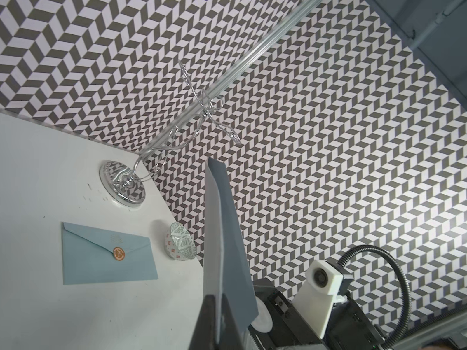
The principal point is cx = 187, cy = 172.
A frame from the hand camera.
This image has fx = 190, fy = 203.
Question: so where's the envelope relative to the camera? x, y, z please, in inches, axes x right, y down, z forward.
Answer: (-8.6, 5.4, 14.6)

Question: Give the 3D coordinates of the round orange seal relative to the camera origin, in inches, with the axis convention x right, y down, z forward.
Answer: (-7.8, 5.3, 17.2)

